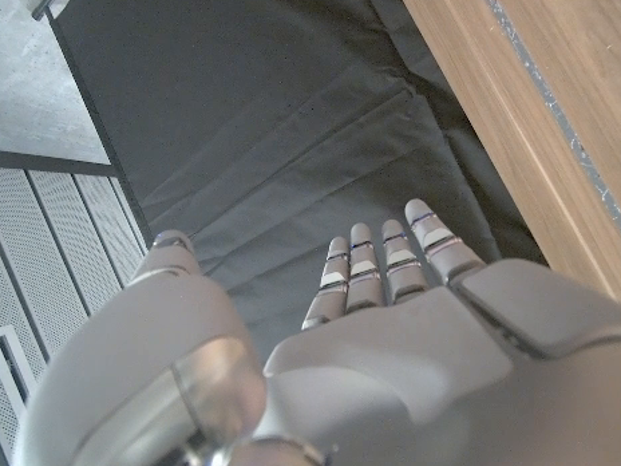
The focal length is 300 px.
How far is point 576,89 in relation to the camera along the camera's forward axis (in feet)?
0.853

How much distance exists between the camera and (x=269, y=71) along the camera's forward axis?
0.690 m

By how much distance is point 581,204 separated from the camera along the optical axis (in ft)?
1.118

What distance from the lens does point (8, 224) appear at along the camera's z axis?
1208 mm

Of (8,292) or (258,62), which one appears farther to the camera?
(8,292)

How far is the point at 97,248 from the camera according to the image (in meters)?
1.458

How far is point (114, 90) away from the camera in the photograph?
2.807ft

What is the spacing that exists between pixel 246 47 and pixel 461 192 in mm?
563

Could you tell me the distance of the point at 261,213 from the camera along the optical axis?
719mm

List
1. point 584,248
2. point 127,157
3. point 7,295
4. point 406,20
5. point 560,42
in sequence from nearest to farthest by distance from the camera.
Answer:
point 560,42, point 584,248, point 406,20, point 127,157, point 7,295

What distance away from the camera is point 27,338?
1096mm

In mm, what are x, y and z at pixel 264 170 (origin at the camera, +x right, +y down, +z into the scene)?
(-109, -135, 709)

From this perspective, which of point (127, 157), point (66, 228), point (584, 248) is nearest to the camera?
point (584, 248)

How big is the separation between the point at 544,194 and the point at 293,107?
494mm

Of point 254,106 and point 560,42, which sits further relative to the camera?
point 254,106

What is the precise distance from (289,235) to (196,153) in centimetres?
32.1

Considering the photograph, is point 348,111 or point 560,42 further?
point 348,111

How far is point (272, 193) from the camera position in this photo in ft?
2.317

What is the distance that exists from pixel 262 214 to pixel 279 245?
79 mm

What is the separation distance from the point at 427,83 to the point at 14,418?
4.929ft

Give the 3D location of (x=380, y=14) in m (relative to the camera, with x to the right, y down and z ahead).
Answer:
(0.142, -0.404, 0.606)

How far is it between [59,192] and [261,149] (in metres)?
1.297

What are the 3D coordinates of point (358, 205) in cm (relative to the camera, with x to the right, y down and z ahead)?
(10.2, -5.4, 63.9)
